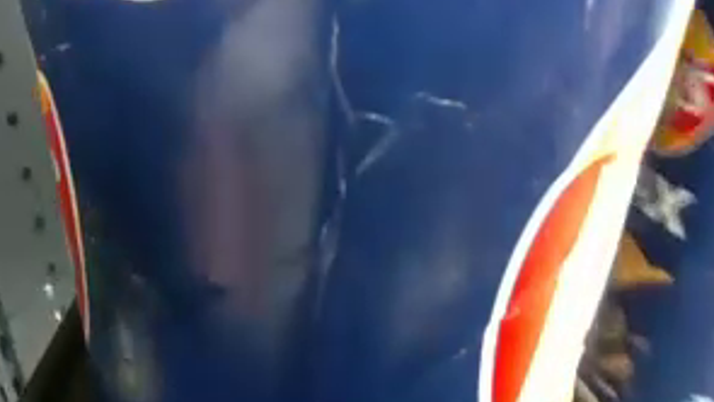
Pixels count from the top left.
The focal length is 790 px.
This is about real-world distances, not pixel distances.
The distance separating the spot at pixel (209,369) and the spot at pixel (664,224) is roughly 26 cm.
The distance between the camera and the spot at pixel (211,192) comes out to 6 cm.
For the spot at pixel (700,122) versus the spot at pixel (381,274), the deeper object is the spot at pixel (700,122).
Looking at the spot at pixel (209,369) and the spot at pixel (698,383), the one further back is the spot at pixel (698,383).
